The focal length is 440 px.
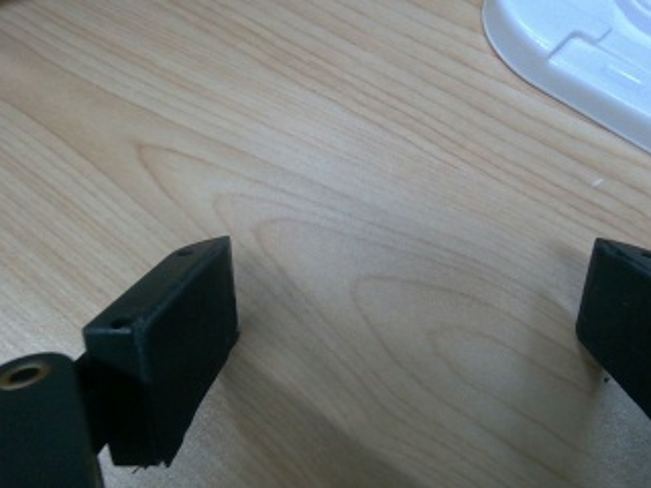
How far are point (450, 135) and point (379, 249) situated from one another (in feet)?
0.141

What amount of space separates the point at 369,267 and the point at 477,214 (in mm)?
32

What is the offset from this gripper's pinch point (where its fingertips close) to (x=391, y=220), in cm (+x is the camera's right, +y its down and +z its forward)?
(-0.1, -1.3, 0.3)

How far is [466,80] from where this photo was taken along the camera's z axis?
0.135 meters

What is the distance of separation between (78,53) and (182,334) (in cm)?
13.0

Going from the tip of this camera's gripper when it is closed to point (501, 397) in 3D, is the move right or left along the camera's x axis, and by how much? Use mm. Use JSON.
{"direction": "right", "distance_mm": 19}

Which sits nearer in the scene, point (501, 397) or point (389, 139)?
point (501, 397)

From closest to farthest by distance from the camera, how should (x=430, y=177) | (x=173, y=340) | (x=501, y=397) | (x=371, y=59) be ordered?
(x=173, y=340), (x=501, y=397), (x=430, y=177), (x=371, y=59)

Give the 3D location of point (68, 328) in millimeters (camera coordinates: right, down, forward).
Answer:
(-60, 20, 108)

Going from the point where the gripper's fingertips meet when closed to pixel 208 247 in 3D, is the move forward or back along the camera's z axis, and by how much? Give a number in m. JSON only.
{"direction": "back", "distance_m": 0.027}

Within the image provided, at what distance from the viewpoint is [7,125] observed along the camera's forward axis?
141mm

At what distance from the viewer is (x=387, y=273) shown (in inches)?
4.22

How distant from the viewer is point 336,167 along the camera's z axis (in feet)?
0.405

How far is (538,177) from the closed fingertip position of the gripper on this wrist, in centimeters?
4.7

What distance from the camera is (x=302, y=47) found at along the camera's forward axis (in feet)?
0.484

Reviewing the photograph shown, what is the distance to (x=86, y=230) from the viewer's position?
0.121 m

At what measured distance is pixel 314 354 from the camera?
100mm

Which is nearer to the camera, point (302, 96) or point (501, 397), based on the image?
point (501, 397)

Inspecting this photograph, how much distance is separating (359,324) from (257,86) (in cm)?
8.3

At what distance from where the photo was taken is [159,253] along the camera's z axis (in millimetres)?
115

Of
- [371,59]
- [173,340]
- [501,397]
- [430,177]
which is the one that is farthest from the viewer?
[371,59]

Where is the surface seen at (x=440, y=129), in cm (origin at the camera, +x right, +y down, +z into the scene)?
(3.4, -3.4, 12.7)

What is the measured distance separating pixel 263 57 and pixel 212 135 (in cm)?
3.5

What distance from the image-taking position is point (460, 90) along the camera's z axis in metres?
0.134

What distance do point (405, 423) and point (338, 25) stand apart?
0.129 meters

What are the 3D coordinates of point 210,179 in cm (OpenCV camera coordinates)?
(-3.1, -1.8, 12.5)

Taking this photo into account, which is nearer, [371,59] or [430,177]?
[430,177]
